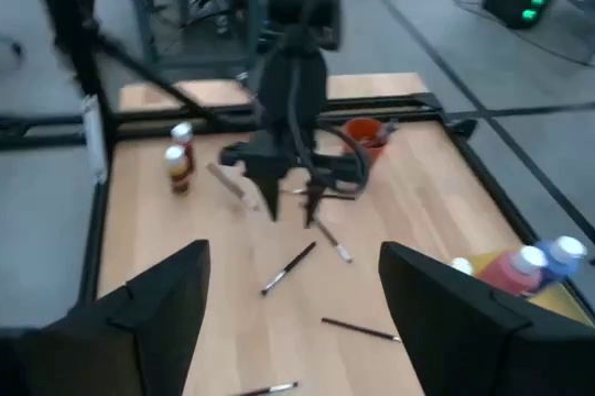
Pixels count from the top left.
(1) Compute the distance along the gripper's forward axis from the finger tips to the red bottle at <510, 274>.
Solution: Along where the gripper points, the separation between its tips and the red bottle at <510, 274> is 27.8 cm.
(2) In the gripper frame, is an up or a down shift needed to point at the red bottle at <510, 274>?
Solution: In the gripper's own frame, pointing straight at the red bottle at <510, 274> requires the gripper to move down.
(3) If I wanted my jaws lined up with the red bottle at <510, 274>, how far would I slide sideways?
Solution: I need to move sideways to line up with the red bottle at <510, 274>, and the move is 29.1 cm to the right.
